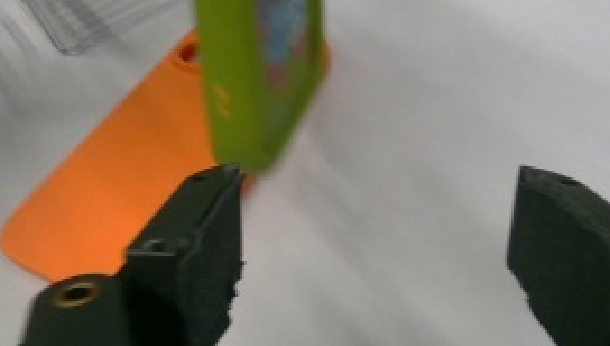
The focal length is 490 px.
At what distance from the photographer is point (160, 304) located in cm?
6.9

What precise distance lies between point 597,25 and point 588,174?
9.7 centimetres

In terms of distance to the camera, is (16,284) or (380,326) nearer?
(380,326)

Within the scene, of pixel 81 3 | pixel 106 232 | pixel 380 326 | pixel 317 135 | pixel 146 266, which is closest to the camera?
pixel 146 266

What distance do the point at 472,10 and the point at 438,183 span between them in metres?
0.116

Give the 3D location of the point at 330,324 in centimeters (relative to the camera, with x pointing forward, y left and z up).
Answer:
(16.4, -0.9, -5.1)

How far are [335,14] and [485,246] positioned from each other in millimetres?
154

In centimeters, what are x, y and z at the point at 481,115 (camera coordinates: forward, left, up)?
(20.9, -7.7, 2.5)

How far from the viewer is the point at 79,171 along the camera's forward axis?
0.203m

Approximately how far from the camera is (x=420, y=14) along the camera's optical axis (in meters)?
0.257

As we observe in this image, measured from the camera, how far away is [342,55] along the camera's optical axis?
24.5cm

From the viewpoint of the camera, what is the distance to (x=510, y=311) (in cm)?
15.8

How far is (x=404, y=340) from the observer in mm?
158

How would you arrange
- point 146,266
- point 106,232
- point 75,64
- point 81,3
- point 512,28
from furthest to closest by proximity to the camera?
point 81,3
point 75,64
point 512,28
point 106,232
point 146,266

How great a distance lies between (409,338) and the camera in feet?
0.517

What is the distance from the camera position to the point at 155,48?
0.267 m

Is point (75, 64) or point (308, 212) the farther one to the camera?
point (75, 64)

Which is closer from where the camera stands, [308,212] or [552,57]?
[308,212]

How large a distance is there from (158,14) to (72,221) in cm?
14.7

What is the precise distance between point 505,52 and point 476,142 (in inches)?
2.38

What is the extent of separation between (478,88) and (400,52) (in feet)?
0.144

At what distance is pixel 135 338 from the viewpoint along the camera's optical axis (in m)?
0.070

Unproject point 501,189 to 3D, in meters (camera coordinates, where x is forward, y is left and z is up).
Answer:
(0.186, -0.077, -0.007)
